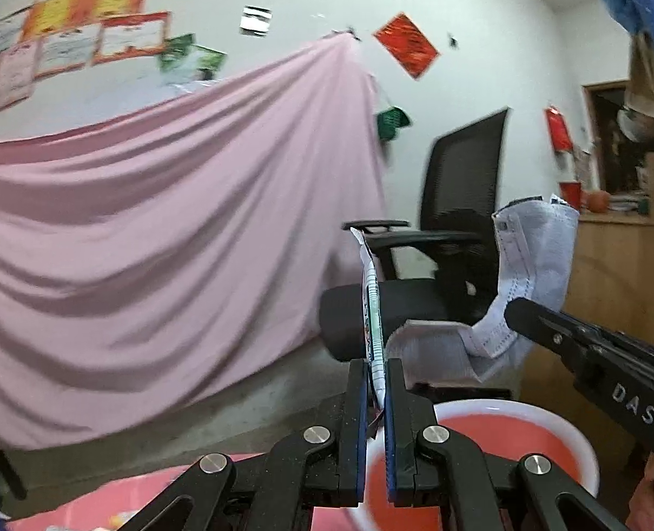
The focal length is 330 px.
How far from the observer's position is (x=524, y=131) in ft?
6.180

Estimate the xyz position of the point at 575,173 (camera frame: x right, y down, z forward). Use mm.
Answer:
(2236, -900, 2333)

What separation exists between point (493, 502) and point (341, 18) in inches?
64.95

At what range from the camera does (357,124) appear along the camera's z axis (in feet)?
3.933

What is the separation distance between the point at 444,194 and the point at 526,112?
168.9cm

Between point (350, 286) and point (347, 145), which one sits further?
point (347, 145)

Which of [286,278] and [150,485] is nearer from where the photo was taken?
[150,485]

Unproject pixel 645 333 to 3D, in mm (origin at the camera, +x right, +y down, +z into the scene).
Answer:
(673, 136, 451)

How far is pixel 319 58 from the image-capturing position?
3.750 feet

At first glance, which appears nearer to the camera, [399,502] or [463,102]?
[399,502]

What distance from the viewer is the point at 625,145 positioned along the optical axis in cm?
225.7

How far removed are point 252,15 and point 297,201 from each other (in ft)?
2.673

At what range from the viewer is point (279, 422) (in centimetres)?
117.6

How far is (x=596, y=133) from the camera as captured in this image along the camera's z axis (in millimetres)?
2462

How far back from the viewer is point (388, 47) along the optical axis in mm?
1330

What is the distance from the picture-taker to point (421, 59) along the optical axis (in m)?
1.425

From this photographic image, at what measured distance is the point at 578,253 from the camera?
58.7cm

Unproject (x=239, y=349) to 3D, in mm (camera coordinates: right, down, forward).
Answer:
(-292, 271, 1046)

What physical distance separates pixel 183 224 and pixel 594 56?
4108mm

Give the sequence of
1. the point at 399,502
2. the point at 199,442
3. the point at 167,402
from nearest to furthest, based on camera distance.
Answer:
the point at 399,502 → the point at 167,402 → the point at 199,442

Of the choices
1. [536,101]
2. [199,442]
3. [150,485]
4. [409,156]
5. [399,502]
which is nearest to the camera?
[399,502]

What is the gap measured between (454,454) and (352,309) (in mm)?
759

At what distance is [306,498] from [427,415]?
0.046 m
